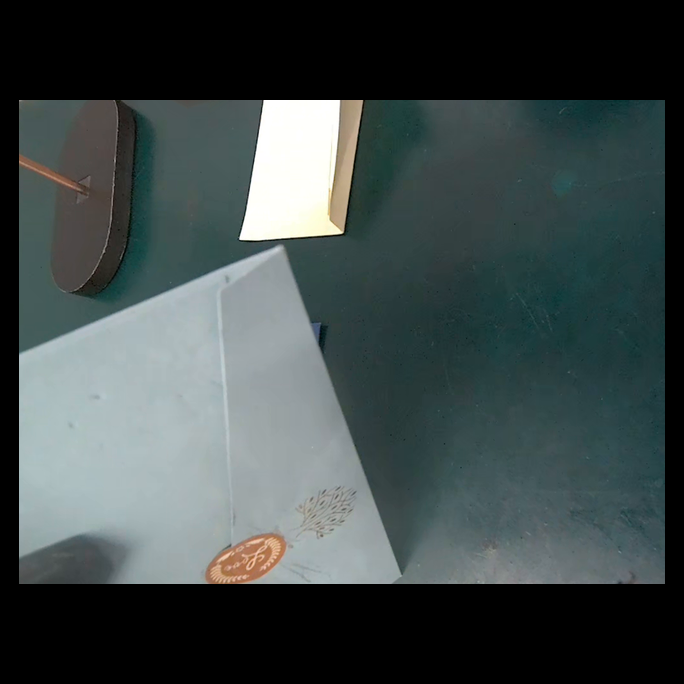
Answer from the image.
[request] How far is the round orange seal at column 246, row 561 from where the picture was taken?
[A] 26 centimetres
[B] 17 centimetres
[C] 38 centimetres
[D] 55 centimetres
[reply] [B] 17 centimetres
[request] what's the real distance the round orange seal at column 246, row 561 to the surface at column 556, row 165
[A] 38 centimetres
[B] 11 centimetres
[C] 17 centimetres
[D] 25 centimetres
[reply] [D] 25 centimetres
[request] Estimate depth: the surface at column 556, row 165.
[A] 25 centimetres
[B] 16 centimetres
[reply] [A] 25 centimetres
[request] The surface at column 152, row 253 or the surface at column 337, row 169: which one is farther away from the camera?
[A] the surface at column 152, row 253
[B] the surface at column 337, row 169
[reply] [A] the surface at column 152, row 253
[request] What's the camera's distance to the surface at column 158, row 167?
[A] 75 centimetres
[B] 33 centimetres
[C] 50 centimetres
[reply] [C] 50 centimetres
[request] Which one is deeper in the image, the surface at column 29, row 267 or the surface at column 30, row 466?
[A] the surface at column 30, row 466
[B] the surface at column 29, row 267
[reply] [B] the surface at column 29, row 267
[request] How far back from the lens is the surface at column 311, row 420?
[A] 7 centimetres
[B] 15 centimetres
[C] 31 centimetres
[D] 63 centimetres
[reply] [B] 15 centimetres
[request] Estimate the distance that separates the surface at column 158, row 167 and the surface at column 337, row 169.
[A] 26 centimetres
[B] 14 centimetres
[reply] [A] 26 centimetres
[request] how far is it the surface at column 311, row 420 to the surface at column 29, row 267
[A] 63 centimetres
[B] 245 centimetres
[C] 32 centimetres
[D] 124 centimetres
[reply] [A] 63 centimetres
